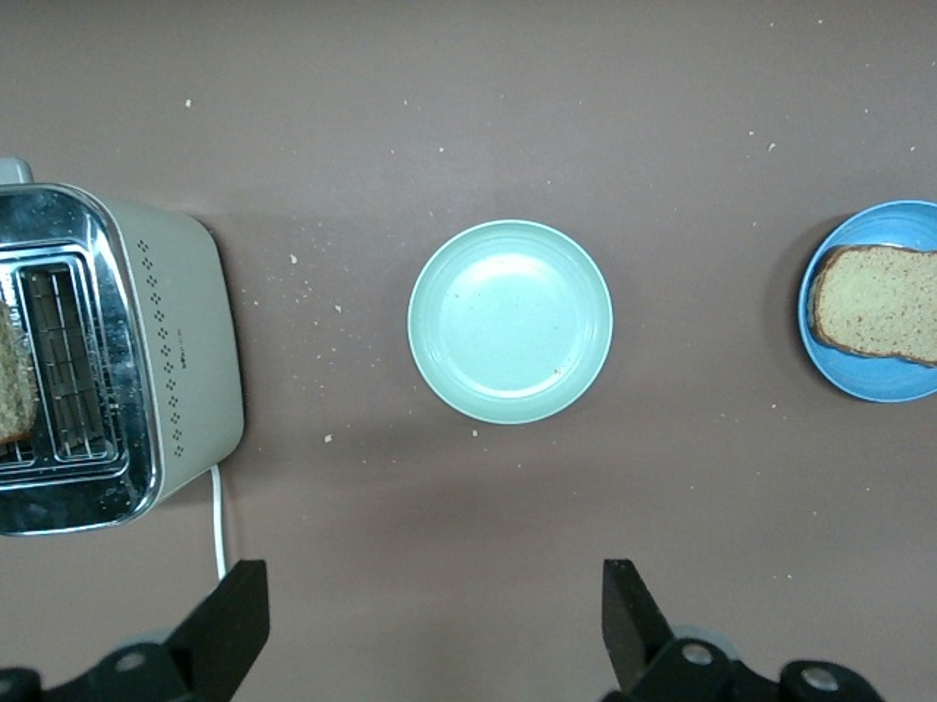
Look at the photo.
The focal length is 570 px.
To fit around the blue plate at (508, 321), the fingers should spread twenty centimetres.
